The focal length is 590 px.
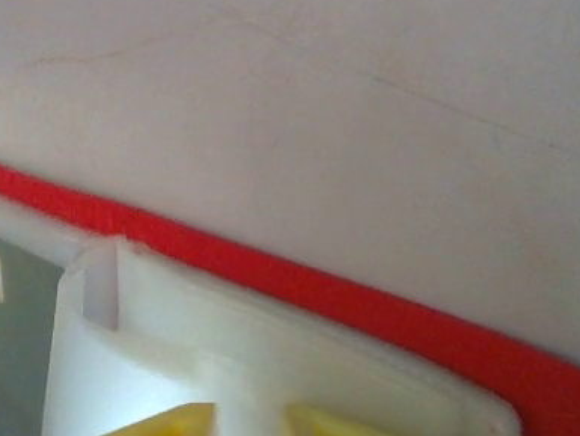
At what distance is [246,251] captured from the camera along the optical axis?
0.098 metres

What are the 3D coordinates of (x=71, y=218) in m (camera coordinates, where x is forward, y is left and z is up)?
(0.119, 0.045, 0.000)

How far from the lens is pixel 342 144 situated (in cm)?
8.5

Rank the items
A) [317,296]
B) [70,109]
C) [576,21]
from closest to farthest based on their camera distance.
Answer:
[576,21], [317,296], [70,109]

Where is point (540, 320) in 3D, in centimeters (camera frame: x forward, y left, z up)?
(7.6, -3.1, -1.3)

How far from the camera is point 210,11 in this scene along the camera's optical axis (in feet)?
0.302

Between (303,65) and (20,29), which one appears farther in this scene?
(20,29)

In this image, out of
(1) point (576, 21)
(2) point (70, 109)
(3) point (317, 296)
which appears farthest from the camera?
(2) point (70, 109)

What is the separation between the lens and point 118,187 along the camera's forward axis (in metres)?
0.112

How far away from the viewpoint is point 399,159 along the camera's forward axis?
81 mm

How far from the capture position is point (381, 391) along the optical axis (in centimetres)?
8.7

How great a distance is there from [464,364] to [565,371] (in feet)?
0.041

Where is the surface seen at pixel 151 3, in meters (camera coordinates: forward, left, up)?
(0.098, 0.023, 0.036)

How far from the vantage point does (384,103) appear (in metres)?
0.080

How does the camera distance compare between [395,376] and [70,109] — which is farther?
[70,109]

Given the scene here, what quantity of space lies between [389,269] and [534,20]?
3.7 centimetres

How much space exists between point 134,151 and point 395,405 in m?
0.062

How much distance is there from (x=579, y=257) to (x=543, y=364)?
0.014 metres

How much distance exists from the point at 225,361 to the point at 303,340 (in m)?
0.016

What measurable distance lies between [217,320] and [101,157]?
0.039 meters

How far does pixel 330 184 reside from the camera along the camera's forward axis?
0.287 ft

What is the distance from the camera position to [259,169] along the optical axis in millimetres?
94
